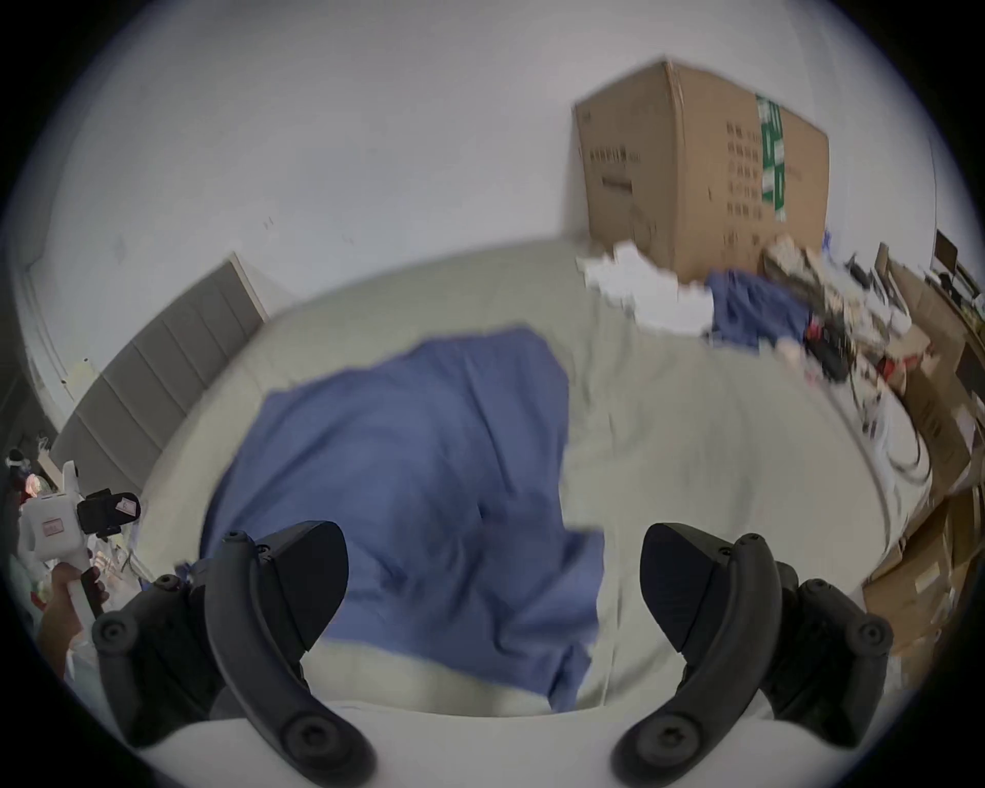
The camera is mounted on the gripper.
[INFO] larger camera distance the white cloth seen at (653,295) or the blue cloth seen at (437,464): white cloth
